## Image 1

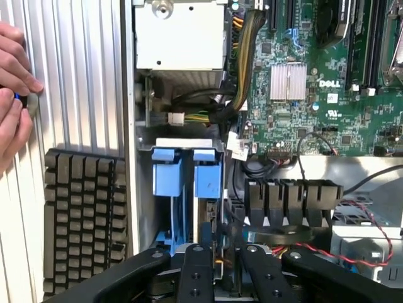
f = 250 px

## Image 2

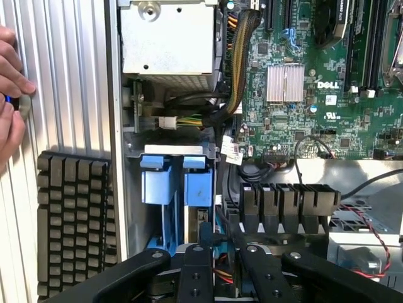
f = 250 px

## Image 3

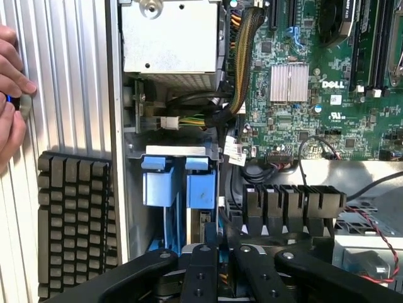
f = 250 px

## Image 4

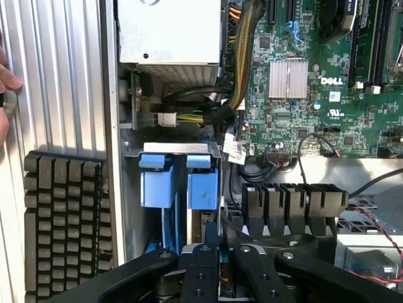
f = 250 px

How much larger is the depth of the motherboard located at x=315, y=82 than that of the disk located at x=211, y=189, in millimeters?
120
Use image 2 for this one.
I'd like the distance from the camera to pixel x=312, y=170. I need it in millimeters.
337
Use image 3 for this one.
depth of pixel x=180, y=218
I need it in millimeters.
241
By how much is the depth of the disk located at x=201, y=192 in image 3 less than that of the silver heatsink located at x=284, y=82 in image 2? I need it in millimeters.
111
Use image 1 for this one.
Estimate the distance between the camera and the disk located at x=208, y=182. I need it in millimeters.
199
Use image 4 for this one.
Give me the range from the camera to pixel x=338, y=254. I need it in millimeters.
244
